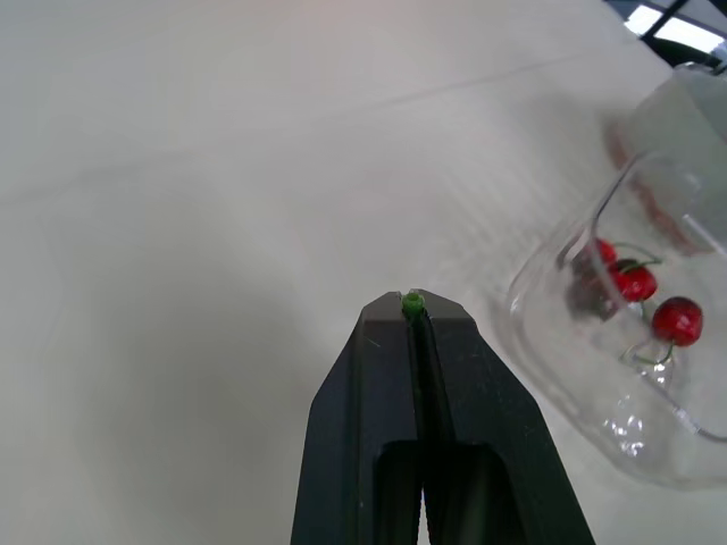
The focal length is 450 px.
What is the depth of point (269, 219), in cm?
22.1
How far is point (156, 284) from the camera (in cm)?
18.3
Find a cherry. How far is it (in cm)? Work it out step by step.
Location: (677, 320)
Endpoints: (669, 341), (688, 298)
Apparent span = √((688 - 669)² + (341 - 298)²) = 47 px
True span ≈ 3.0 cm
Depth = focal length × true span / apparent span = 450 × 3.0 / 47 = 28.7 cm
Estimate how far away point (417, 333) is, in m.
0.078
